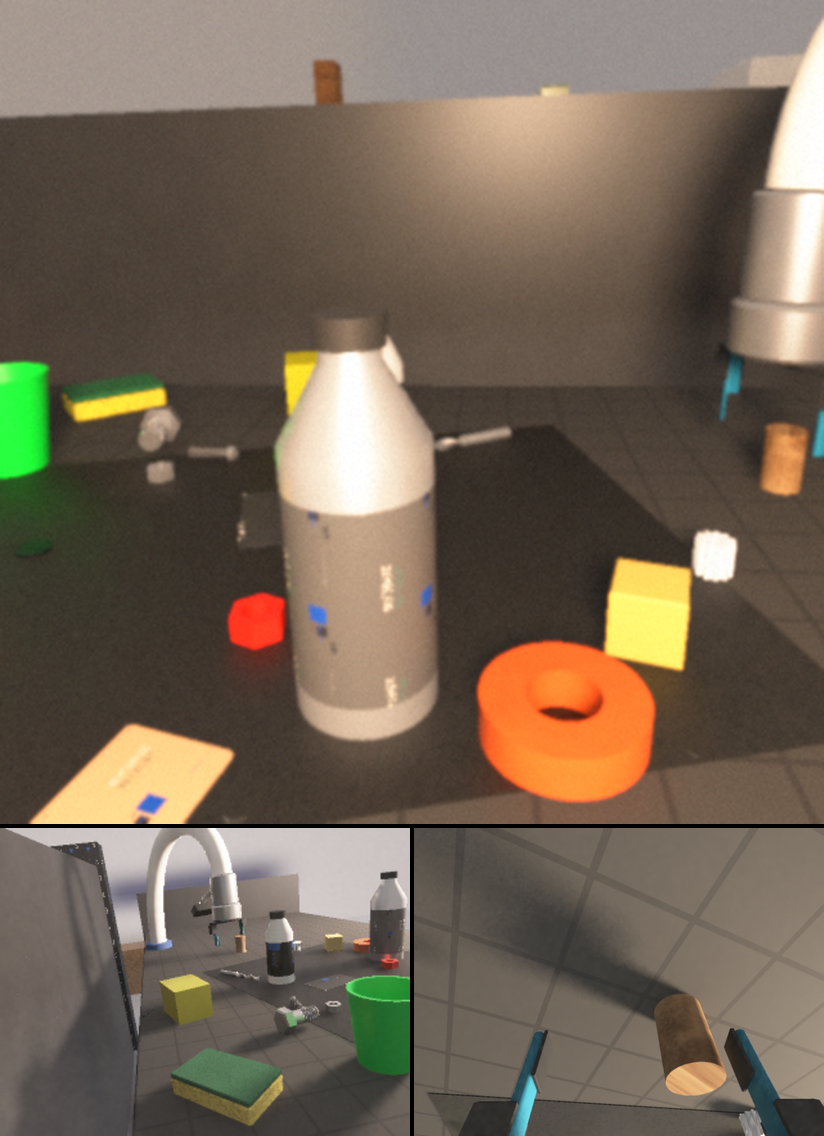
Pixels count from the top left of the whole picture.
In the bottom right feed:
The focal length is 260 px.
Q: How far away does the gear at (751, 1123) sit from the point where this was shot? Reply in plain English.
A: The range from the camera to the gear at (751, 1123) is 22.0 centimeters.
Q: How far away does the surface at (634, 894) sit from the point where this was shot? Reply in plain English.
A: The range from the camera to the surface at (634, 894) is 11.1 centimeters.
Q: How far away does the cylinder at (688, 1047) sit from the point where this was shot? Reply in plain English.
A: The range from the camera to the cylinder at (688, 1047) is 11.7 centimeters.
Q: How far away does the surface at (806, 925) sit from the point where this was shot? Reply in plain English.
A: The range from the camera to the surface at (806, 925) is 12.0 centimeters.
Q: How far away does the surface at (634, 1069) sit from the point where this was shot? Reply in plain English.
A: The range from the camera to the surface at (634, 1069) is 18.9 centimeters.
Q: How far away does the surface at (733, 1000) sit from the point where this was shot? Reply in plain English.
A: The range from the camera to the surface at (733, 1000) is 14.9 centimeters.
